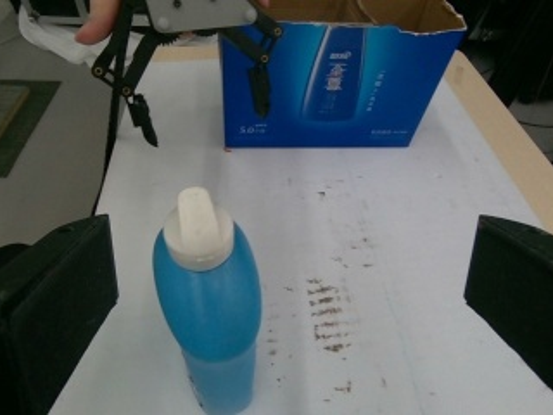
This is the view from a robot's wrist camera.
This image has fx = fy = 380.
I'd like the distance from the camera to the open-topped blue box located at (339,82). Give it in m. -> approx. 0.421 metres
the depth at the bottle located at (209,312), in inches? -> approx. 6.9 inches
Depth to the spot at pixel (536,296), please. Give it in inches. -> approx. 3.0 inches
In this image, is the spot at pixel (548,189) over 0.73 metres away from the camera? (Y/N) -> N
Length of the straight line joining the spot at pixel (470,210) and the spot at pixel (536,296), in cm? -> approx. 40.8 centimetres
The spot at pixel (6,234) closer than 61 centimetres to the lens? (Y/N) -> N
